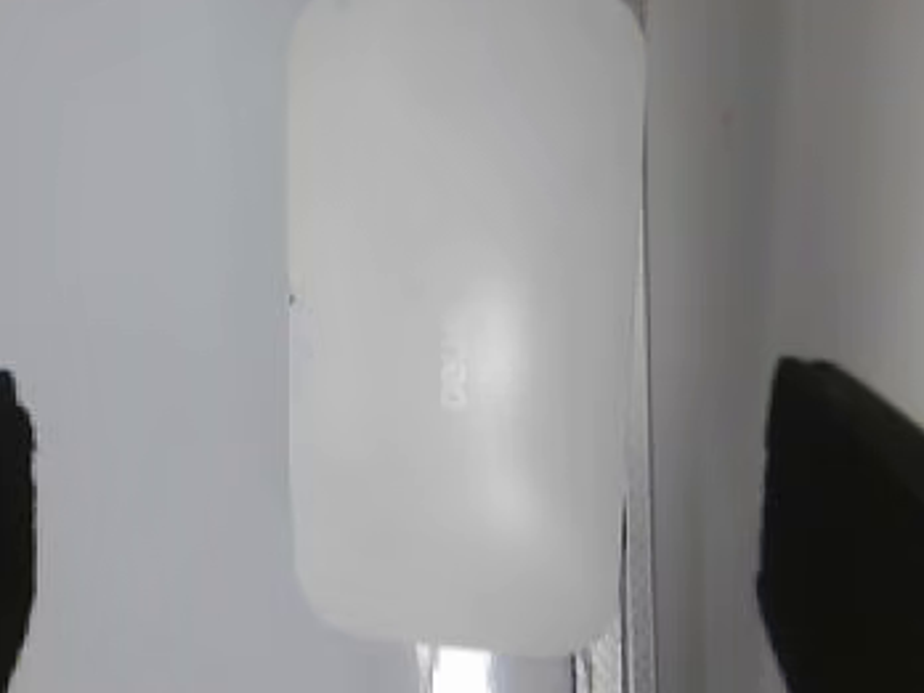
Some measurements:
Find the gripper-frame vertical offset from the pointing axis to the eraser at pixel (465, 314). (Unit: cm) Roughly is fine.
down 5 centimeters
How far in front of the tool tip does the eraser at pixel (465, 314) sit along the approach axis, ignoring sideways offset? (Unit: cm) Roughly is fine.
about 11 centimeters
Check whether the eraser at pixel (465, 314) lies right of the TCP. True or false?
true
